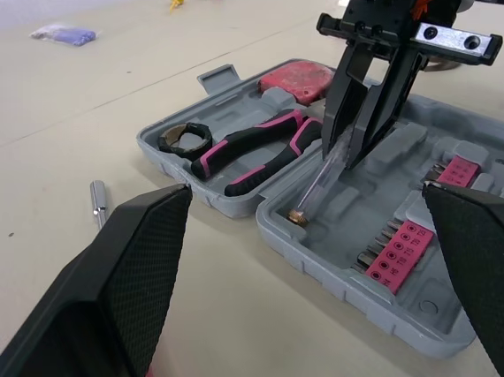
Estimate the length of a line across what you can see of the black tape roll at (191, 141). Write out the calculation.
Actual size ≈ 4.4 cm
Edges: (157, 141), (212, 141)
Size in pixels = 212 − 157 = 55 px
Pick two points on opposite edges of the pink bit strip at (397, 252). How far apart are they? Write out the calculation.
Actual size ≈ 1.7 cm
Edges: (387, 245), (415, 264)
Size in pixels = √((415 − 387)² + (264 − 245)²) = 34 px
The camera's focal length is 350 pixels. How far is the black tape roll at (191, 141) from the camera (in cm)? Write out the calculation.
Depth = focal length × actual size ÷ size in pixels = 350 × 4.4 ÷ 55 = 28.0 cm
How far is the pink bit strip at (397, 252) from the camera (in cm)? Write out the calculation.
Depth = focal length × actual size ÷ size in pixels = 350 × 1.7 ÷ 34 = 17.5 cm
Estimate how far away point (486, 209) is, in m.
0.072
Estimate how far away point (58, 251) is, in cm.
20.6
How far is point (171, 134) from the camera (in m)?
0.283
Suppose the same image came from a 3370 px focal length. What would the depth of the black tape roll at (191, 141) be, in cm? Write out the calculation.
Depth = focal length × actual size ÷ size in pixels = 3370 × 4.4 ÷ 55 = 269.6 cm
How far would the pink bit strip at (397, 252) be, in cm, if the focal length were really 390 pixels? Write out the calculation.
Depth = focal length × actual size ÷ size in pixels = 390 × 1.7 ÷ 34 = 19.5 cm
